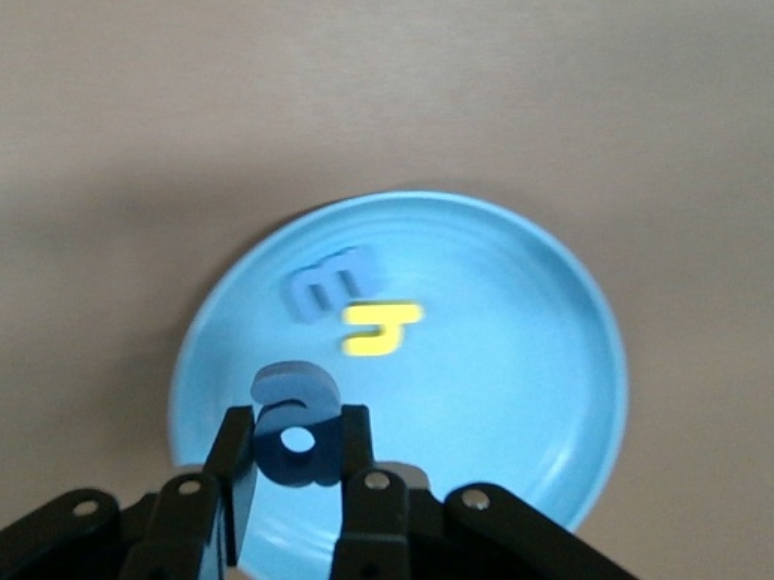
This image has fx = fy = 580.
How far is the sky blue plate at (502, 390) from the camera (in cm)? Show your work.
Physical span ≈ 18.6 cm
Opposite edges: (200, 309), (626, 380)
Apparent span = √((626 - 200)² + (380 - 309)²) = 432 px
Distance = focal length × physical span / apparent span = 580 × 18.6 / 432 = 25.0 cm
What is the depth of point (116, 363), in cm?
25.6
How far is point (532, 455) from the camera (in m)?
0.271
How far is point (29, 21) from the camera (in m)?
0.231
